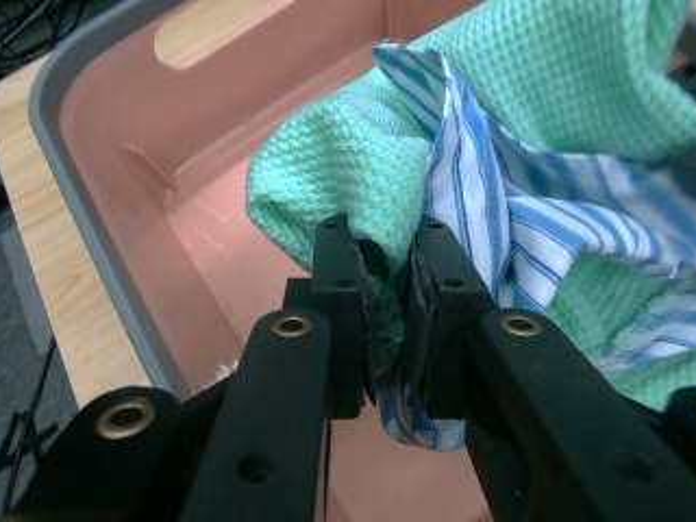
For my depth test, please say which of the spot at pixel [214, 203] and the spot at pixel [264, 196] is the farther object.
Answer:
the spot at pixel [214, 203]
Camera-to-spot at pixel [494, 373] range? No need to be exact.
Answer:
3 inches
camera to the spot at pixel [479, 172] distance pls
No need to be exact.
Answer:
4 inches
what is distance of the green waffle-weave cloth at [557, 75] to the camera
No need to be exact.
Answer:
4 inches
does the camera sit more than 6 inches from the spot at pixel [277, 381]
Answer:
no
